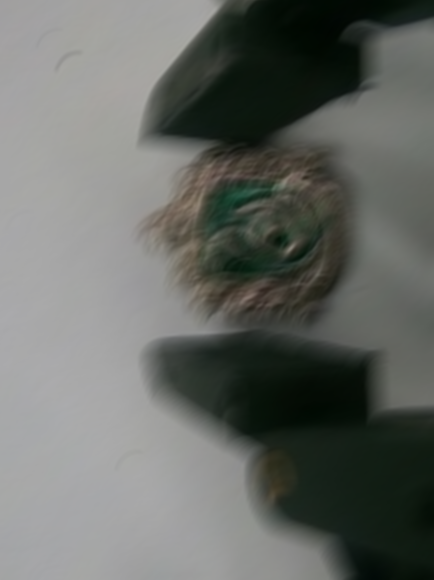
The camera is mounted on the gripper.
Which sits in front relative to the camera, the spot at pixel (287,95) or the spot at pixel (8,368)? spot at pixel (287,95)
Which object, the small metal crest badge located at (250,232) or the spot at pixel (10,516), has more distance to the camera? spot at pixel (10,516)
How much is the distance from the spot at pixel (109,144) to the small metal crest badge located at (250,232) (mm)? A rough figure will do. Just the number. 50
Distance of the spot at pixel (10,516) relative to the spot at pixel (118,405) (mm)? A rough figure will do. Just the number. 50
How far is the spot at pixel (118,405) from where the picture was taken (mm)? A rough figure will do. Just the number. 124
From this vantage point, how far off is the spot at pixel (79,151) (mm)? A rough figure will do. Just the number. 128
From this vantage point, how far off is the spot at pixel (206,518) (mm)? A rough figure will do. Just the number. 114
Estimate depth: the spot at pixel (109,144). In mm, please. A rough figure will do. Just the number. 124
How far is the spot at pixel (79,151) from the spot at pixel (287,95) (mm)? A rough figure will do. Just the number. 68
